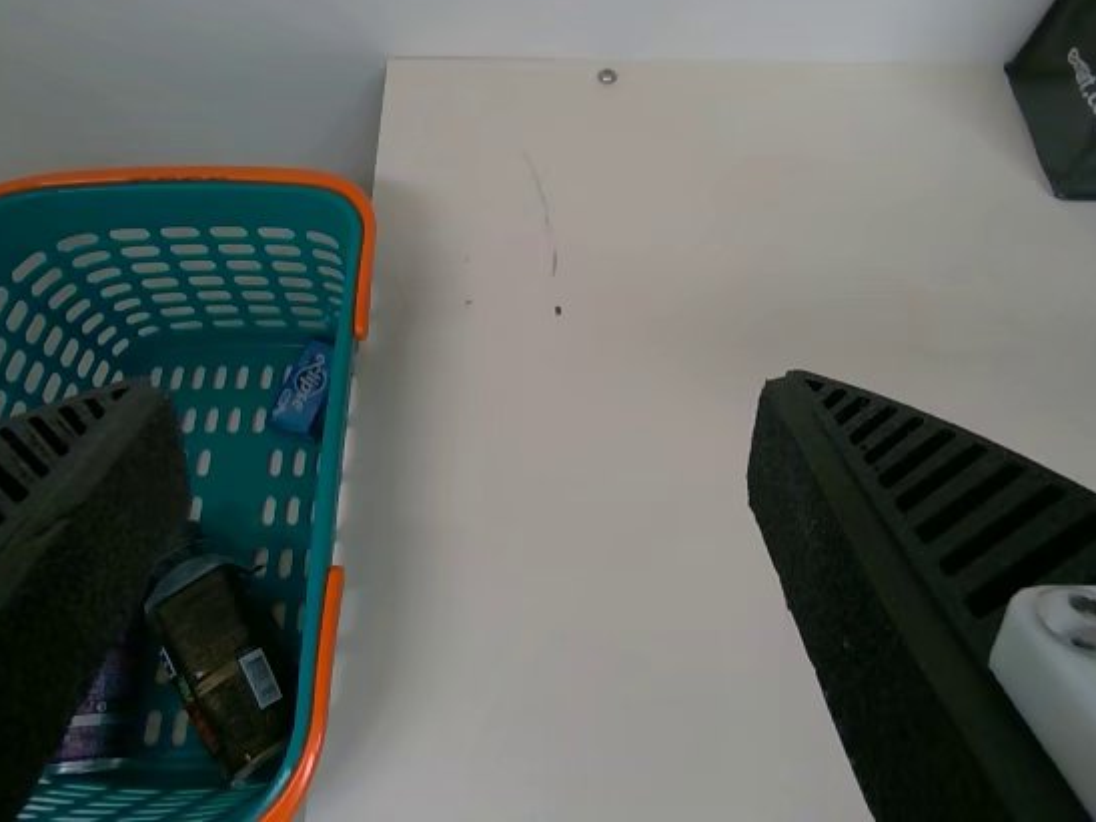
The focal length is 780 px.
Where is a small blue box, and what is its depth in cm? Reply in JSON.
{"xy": [303, 389], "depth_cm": 60.9}
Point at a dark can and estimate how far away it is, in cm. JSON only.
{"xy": [223, 664], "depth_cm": 47.4}
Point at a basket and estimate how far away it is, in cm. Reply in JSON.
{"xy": [327, 478], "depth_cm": 39.4}
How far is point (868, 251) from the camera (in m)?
0.525
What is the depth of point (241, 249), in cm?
55.8
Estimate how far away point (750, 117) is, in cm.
58.1
